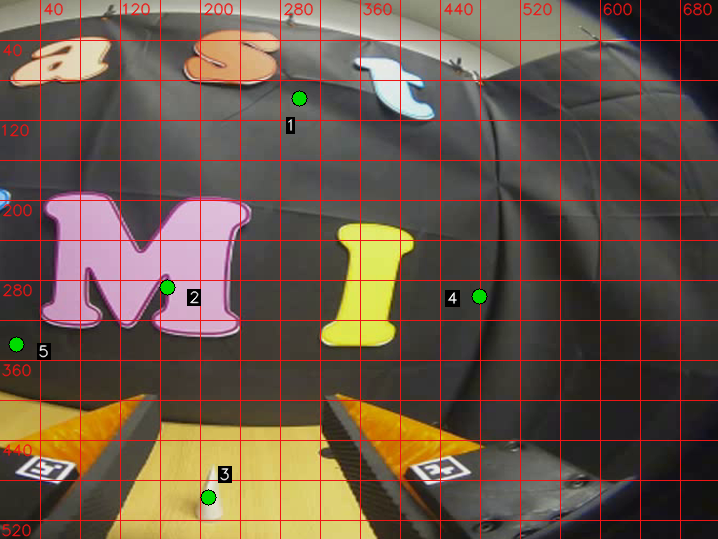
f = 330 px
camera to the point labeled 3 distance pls 0.300 metres
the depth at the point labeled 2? 0.482 metres
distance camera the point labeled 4 0.792 metres
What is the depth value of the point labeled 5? 0.341 metres
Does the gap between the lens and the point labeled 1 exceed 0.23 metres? yes
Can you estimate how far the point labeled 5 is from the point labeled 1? 0.825 metres
